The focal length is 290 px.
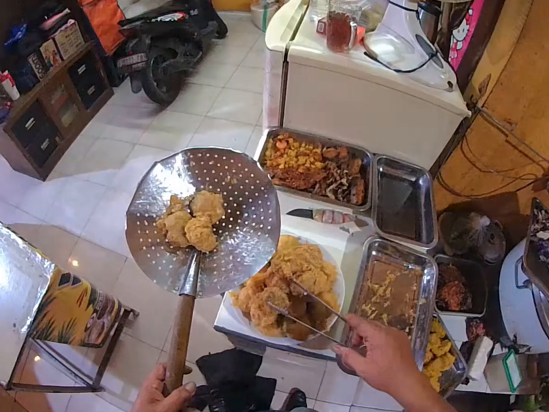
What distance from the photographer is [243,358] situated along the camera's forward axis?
116.5 centimetres

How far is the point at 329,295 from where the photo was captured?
517 mm

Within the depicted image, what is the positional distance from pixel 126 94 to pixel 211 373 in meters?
2.247

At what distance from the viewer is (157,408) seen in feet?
0.867

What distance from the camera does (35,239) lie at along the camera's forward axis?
135.3cm

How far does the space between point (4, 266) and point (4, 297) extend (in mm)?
118

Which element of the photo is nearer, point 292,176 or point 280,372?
point 292,176

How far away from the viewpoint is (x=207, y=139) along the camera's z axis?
183.1cm

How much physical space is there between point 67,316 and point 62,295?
0.363 ft

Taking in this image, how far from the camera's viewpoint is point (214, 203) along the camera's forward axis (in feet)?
1.552

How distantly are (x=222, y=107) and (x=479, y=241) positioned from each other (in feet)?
6.066

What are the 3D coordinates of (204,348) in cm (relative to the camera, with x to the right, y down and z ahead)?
(-31.4, 66.1, 118.5)

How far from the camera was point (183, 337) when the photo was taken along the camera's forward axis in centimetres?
36.0

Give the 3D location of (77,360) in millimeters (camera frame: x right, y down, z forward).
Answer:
(-996, 795, 1049)

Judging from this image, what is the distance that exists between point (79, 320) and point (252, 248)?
838 millimetres

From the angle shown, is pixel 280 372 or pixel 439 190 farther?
pixel 280 372

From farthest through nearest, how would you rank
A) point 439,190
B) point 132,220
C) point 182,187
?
point 439,190, point 182,187, point 132,220

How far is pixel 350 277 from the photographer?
1.861ft

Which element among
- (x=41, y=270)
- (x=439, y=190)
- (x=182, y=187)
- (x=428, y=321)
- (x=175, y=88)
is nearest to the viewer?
(x=182, y=187)

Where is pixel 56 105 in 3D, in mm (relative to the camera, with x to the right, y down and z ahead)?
(-1519, -760, 1509)

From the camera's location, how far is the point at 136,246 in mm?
416

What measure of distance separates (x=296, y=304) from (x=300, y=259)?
79 mm

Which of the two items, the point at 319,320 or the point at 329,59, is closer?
the point at 319,320
